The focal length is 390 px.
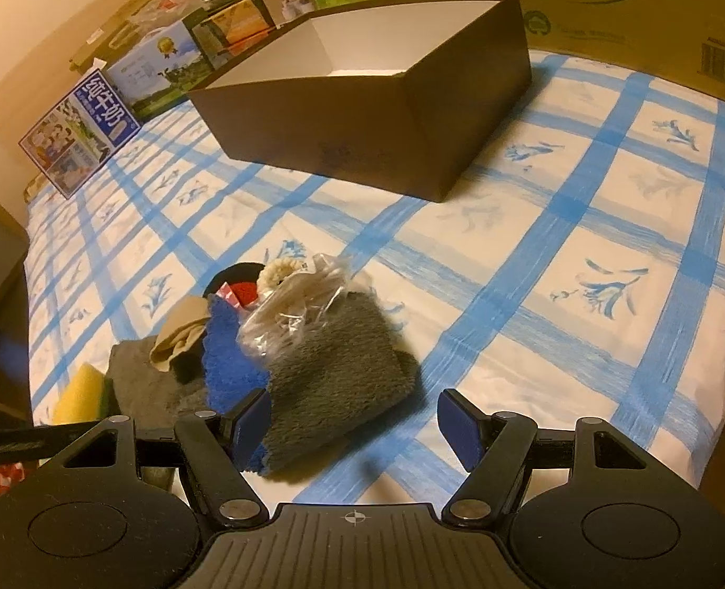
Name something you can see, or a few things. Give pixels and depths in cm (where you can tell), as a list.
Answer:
- blue cloth (227, 358): 23.5 cm
- crinkled clear plastic bag (293, 306)
- bed (592, 212): 26.0 cm
- folded grey fleece cloth (345, 375): 20.1 cm
- open brown box (386, 117): 26.9 cm

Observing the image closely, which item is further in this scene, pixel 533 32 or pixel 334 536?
pixel 533 32

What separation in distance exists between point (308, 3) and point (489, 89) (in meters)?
0.478

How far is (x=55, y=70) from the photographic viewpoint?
103.1cm

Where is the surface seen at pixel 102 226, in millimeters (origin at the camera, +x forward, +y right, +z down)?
(561, -442, -118)

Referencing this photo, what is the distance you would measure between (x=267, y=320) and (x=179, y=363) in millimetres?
102

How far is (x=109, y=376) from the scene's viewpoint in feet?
1.047

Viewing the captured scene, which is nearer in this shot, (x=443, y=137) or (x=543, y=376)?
(x=543, y=376)

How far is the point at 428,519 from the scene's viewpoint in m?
0.055

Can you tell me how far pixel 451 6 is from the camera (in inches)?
14.46

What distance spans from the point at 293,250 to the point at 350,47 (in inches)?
14.96

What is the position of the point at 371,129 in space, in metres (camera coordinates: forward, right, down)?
(0.289, 0.008, -0.128)

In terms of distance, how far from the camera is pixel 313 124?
1.081 ft

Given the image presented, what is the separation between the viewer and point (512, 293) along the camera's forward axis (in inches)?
9.72

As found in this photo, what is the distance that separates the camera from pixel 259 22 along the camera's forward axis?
673 mm

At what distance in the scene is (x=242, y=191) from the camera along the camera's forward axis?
1.435ft

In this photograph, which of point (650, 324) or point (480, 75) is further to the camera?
point (480, 75)

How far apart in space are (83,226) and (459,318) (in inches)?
27.77
